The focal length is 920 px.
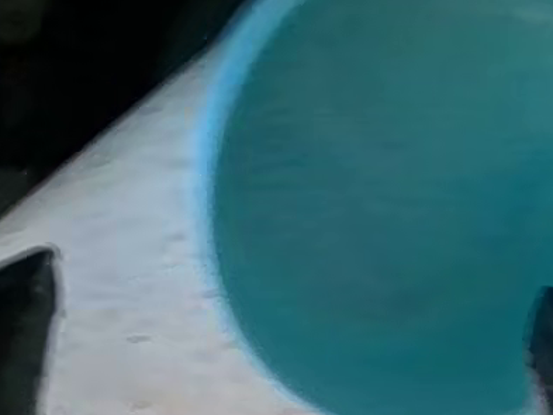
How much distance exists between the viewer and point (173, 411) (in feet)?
0.837

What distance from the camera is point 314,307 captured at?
0.240m

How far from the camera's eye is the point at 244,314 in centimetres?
20.7

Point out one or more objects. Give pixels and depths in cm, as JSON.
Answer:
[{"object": "blue bowl", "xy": [431, 139], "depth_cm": 24.4}]

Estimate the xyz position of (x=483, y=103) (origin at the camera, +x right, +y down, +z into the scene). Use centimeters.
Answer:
(5.2, -2.6, 24.5)

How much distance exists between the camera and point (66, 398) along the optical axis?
0.811 ft

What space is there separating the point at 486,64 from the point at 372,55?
0.030 m

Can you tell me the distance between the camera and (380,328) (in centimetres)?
24.4

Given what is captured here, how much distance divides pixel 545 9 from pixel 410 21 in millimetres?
33

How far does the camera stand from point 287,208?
0.774 feet

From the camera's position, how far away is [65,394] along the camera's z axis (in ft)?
0.811

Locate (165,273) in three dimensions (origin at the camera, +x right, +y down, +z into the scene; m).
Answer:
(-0.030, 0.018, 0.244)

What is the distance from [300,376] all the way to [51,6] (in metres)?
0.103

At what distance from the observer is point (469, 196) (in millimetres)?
248
